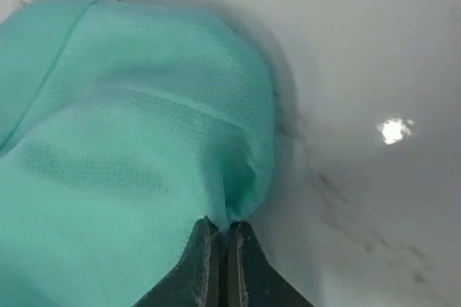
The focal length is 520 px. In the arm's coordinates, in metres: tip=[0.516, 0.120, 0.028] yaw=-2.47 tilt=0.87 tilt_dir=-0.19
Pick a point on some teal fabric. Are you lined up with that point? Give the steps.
Teal fabric: at (105, 123)
Spot straight below the gripper: (249, 222)
Gap right in the picture ≈ -0.043 m
Gap up in the picture ≈ 0.028 m
Picture right, in the arm's axes = (cos(yaw), sin(yaw)) = (cos(-2.47), sin(-2.47)) = (-0.783, -0.622)
Picture up, in the arm's axes = (-sin(yaw), cos(yaw)) = (0.622, -0.783)
Move = gap right * picture right + gap up * picture up = -0.043 * (-0.783, -0.622) + 0.028 * (0.622, -0.783) = (0.051, 0.005) m
Goal = tip + move = (0.516, 0.120) + (0.051, 0.005) = (0.567, 0.125) m
Length of the move = sqrt(0.051^2 + 0.005^2) = 0.051 m
Lined up (within 0.02 m)? 0.051 >= 0.02, so no
